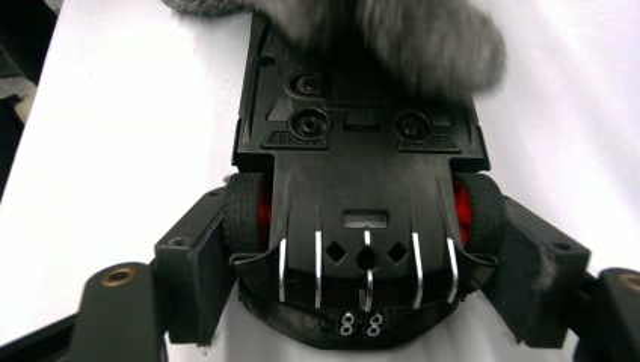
Not the pixel distance, the real one: how far is the spot at pixel (x=227, y=38) from the car at (x=363, y=174), in centimetres?
Answer: 11.1 cm
is the spot at pixel (x=296, y=261) further away than 13 cm from cam
True or false?
Answer: false
Say which is more distant from the camera: the car at (x=363, y=174) or the spot at pixel (x=141, y=150).
Answer: the spot at pixel (x=141, y=150)
Measure how far the spot at pixel (x=630, y=159) and the spot at pixel (x=141, y=150) are from each other. [centimetres]
Answer: 18.1 cm
What's the depth to the spot at pixel (x=603, y=251), in centimetres?
Answer: 10.4 cm
Taking depth into account, what's the distance between the spot at pixel (x=603, y=251) and the spot at pixel (x=616, y=142), in centimetres?
Answer: 4.6 cm
At what distance from the camera does the spot at pixel (x=186, y=107) appear, in centimetres?
Answer: 13.2 cm
how about the spot at pixel (x=630, y=159), is it farther than 7 cm from the camera
True or false?
Answer: true
